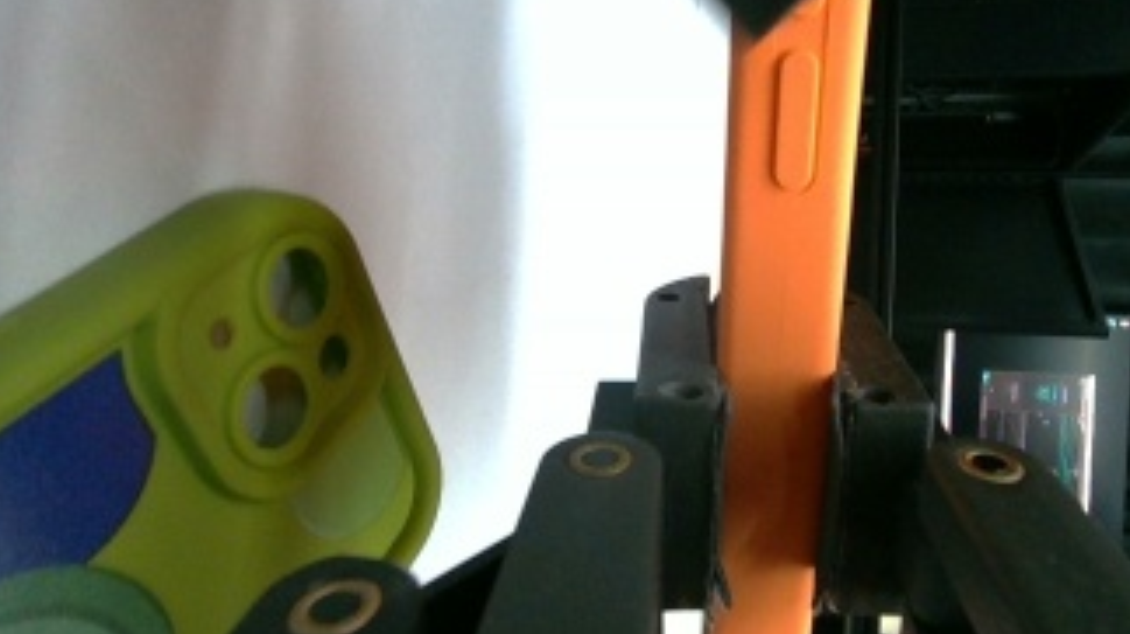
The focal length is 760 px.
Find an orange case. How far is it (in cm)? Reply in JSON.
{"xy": [795, 68], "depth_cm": 7.4}
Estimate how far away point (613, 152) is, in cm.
27.2
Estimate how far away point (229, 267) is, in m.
0.102
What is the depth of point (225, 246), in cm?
10.2
